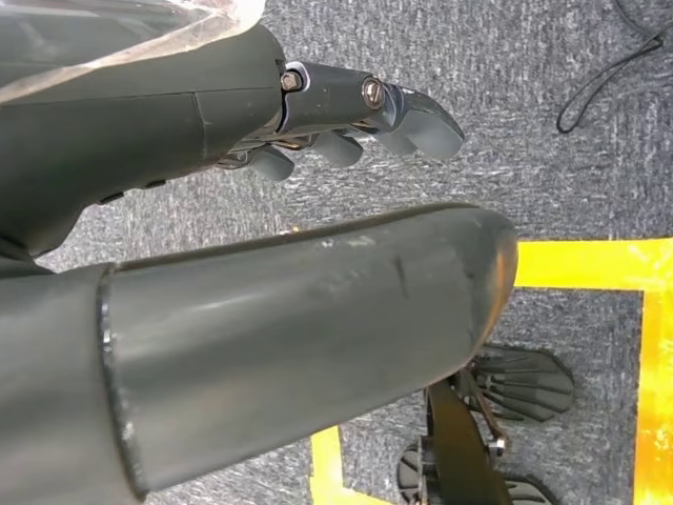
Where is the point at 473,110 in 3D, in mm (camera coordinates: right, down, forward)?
(178, -183, 590)

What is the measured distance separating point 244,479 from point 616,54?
0.934 metres

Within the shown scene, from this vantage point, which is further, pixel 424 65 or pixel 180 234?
pixel 180 234

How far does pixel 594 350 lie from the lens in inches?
21.96

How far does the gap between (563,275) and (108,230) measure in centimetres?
92.3

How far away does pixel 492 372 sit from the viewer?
0.611m

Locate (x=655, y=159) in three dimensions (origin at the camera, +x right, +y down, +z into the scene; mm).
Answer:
(354, -103, 499)

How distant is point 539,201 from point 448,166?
12.6 centimetres

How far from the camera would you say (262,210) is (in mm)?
805

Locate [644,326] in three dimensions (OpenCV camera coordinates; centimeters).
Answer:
(36.2, 8.7, 52.8)

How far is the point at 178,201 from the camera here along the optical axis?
36.04 inches

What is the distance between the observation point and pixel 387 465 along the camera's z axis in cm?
74.3

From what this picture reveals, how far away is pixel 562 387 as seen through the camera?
574 millimetres

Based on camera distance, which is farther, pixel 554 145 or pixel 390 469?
pixel 390 469

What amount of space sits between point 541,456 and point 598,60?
0.505 meters

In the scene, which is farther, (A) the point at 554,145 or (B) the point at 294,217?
(B) the point at 294,217

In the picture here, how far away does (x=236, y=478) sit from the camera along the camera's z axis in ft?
3.017

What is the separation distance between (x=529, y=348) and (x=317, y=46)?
53.7 centimetres

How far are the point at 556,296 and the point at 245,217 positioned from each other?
524 mm

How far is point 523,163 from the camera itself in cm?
56.9

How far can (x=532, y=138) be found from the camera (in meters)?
0.558
